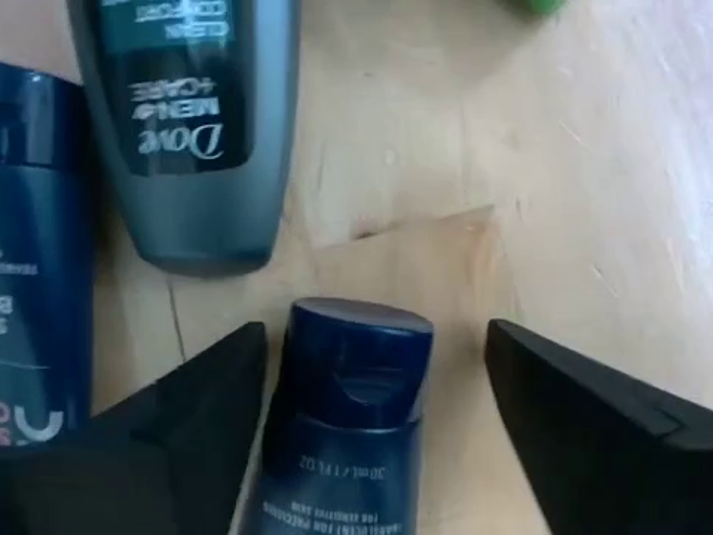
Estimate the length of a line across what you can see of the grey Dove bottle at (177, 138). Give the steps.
Physical size ≈ 3.7 cm
Edges: (100, 138), (291, 138)
Size in the image = 291 - 100 = 191 px
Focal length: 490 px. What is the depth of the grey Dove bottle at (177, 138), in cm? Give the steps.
Distance from the camera = focal length * physical size / size in the image = 490 * 3.7 / 191 = 9.5 cm
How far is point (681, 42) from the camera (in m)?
0.118
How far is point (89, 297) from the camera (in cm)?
10.4
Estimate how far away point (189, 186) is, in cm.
9.1
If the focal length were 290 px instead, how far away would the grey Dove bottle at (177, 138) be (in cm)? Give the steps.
Distance from the camera = focal length * physical size / size in the image = 290 * 3.7 / 191 = 5.6 cm
